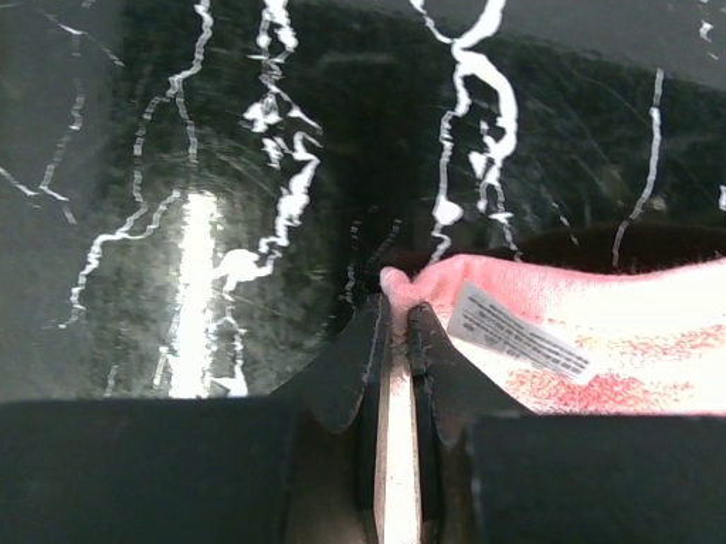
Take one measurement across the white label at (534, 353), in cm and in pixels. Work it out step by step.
Real size ~ 4.4 cm
Endpoints: (456, 306), (582, 383)
Size in pixels = sqrt((582 - 456)**2 + (383 - 306)**2) = 148 px
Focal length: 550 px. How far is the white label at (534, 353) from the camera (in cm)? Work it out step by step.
Distance = focal length * real size / size in pixels = 550 * 4.4 / 148 = 16.4 cm
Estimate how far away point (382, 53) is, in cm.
13.7
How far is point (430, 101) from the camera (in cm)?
14.1
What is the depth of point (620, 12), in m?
0.141
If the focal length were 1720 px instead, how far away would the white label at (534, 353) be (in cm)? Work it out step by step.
Distance = focal length * real size / size in pixels = 1720 * 4.4 / 148 = 51.1 cm
